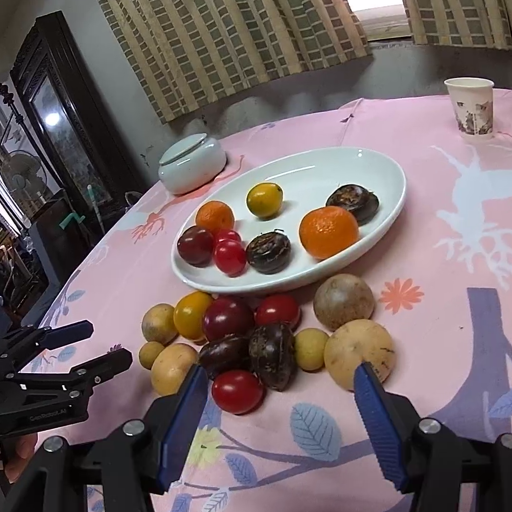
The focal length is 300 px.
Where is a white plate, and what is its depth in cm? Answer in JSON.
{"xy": [308, 177], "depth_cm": 35.2}
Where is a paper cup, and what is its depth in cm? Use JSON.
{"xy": [471, 95], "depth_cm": 24.9}
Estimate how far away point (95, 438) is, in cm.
21.1
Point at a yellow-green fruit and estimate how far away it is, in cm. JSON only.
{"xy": [311, 339], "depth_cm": 18.2}
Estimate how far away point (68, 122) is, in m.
1.008
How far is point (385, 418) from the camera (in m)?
0.083
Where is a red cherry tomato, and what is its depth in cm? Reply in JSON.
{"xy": [237, 391], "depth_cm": 17.5}
